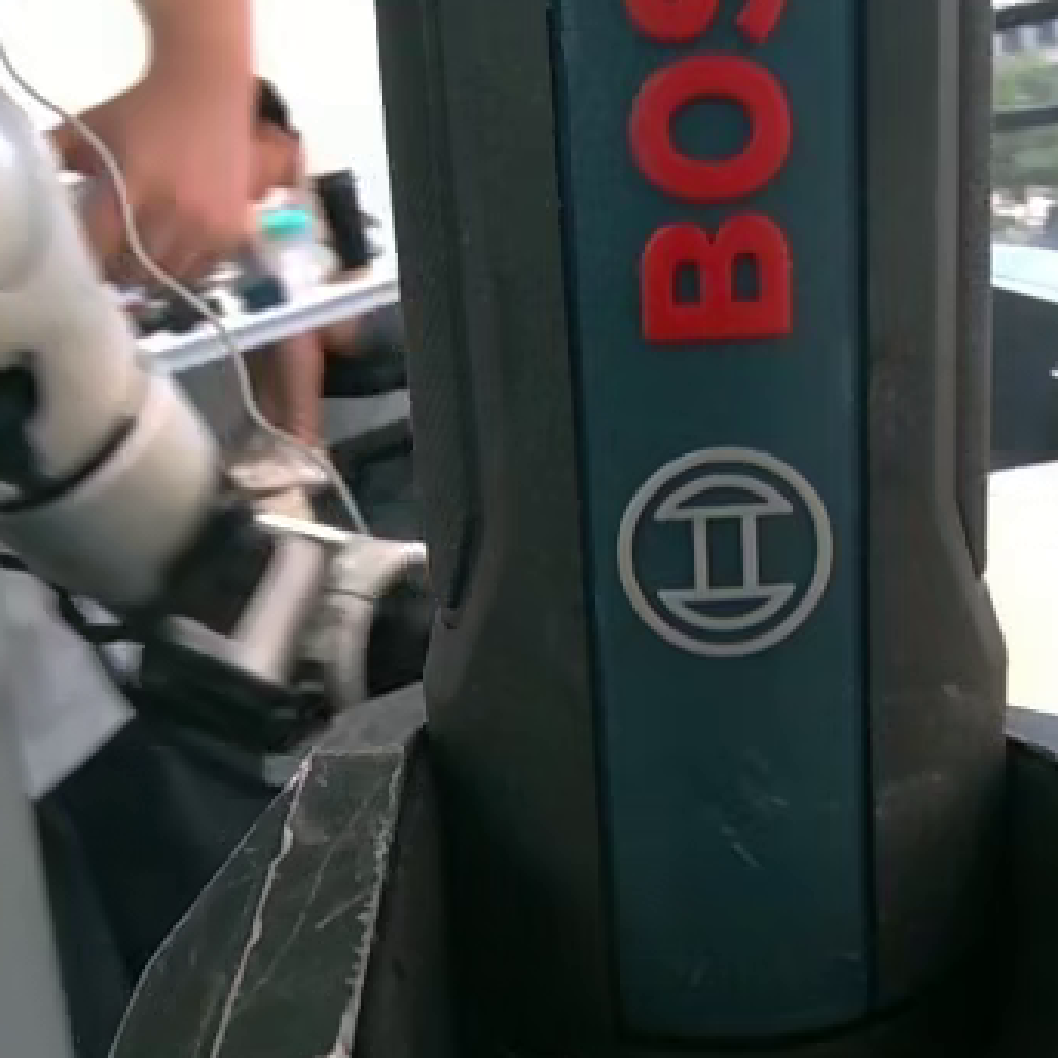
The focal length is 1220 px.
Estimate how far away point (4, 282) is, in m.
0.263
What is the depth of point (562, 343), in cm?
6.4
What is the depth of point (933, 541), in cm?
6.9
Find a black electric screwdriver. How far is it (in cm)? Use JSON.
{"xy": [692, 81], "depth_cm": 6.1}
